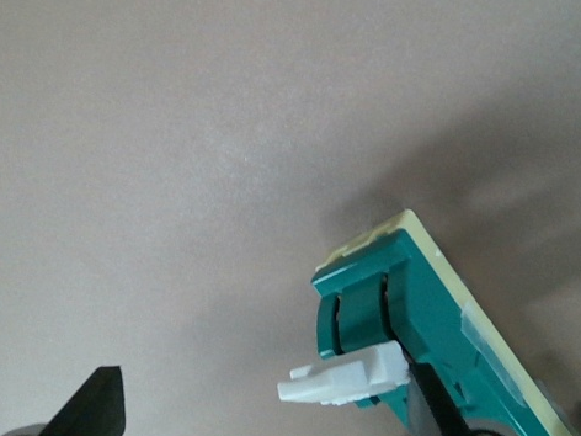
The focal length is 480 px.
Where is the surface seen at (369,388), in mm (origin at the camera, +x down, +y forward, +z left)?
(54, 151, -25)

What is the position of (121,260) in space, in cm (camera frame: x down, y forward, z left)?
(2.3, 26.0, 9.2)

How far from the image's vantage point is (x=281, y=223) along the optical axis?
0.691 feet

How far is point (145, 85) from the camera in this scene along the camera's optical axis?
8.26 inches

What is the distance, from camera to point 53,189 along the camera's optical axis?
25.9 cm

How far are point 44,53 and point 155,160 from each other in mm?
75

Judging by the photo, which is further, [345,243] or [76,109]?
[76,109]

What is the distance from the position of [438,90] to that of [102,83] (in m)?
0.15

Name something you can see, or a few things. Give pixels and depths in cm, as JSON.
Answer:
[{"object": "lever", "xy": [348, 375], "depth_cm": 15.2}, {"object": "switch", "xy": [442, 309], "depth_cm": 16.7}]

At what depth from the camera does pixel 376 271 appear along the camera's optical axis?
174 millimetres

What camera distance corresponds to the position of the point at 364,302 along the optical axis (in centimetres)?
16.9

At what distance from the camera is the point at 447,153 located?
0.561 feet

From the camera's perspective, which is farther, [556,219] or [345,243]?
[345,243]

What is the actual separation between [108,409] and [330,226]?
0.11 metres

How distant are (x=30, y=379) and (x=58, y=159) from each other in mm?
189

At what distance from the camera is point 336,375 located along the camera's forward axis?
155mm

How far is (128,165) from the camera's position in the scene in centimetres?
23.2

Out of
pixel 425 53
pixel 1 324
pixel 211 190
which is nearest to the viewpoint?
pixel 425 53
